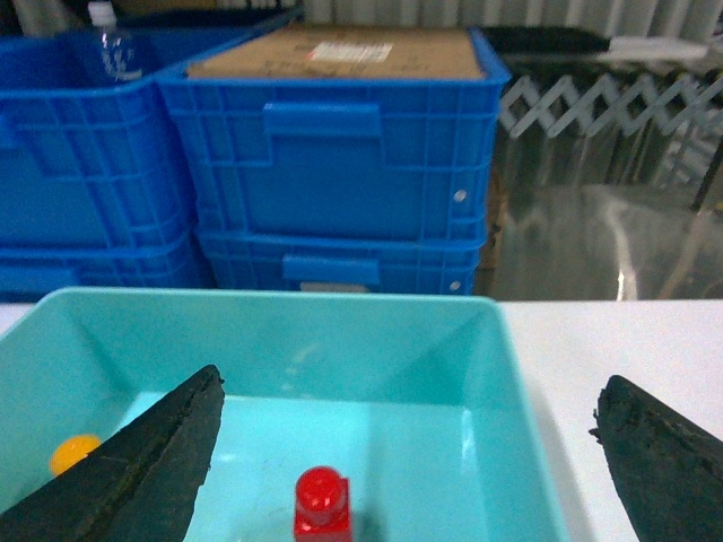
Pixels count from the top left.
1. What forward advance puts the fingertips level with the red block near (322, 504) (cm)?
about 6.8 centimeters
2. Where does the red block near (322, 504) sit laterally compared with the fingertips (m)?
0.035 meters to the left
